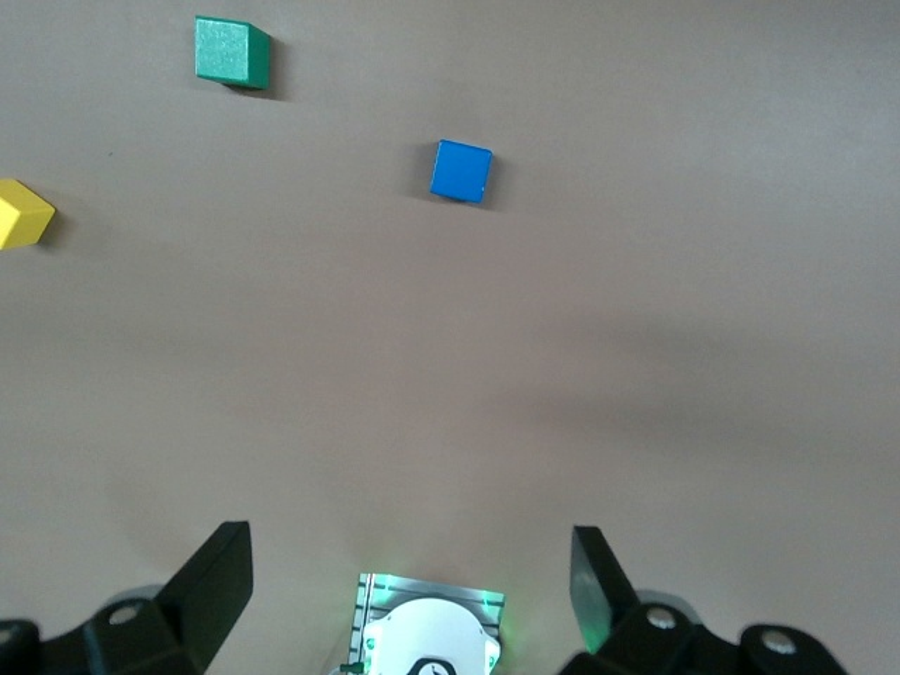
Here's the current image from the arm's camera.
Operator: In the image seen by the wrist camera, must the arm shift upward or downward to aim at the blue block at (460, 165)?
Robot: up
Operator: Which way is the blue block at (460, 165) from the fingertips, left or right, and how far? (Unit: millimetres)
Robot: right 21
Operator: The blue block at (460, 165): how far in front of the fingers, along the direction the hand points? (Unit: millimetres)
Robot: 365
